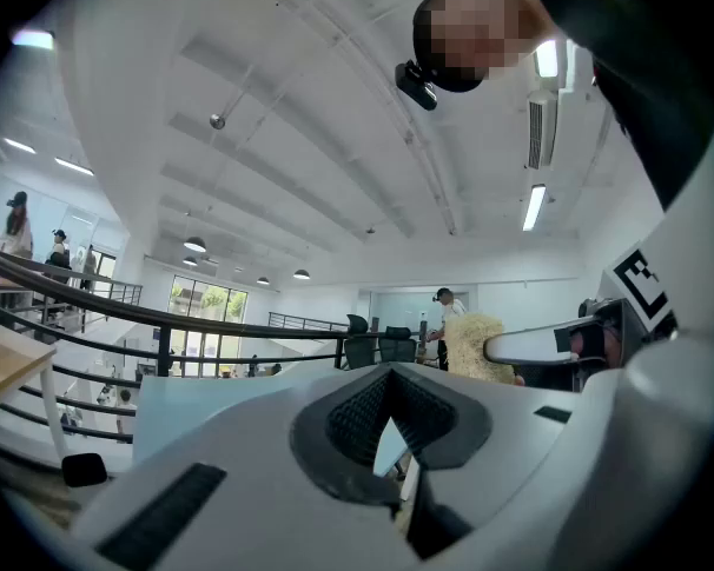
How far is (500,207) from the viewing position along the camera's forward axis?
9.933 feet

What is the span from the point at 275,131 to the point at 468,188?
3.57 metres

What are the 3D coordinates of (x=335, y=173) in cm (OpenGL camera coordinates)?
(-40.9, 217.7, -305.4)

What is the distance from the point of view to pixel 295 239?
214.78 inches

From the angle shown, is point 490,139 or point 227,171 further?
point 227,171

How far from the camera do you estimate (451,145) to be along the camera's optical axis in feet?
6.65

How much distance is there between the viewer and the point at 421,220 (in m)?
4.21

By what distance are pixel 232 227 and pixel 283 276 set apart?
284.7 centimetres

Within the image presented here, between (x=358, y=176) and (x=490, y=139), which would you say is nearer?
(x=490, y=139)

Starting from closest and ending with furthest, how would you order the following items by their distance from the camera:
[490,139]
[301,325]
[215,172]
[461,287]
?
[490,139] → [215,172] → [461,287] → [301,325]

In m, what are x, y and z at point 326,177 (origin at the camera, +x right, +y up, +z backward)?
(-0.587, 2.172, -3.153)

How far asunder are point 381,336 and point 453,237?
11.472ft

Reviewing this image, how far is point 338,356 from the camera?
1673 mm

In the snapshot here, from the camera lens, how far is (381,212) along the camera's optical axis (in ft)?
13.64

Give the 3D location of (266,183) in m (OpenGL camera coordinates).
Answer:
(-1.934, 2.213, -3.204)

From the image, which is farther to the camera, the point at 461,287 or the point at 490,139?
the point at 461,287

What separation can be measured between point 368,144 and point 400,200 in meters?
1.53

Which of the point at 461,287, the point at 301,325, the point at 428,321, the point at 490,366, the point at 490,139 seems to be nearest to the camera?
the point at 490,366

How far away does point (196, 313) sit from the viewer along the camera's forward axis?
17.000 feet

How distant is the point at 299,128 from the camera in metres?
1.92

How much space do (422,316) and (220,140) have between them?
598.5 cm

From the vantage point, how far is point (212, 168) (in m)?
2.57

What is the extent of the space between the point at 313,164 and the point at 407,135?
1787 millimetres
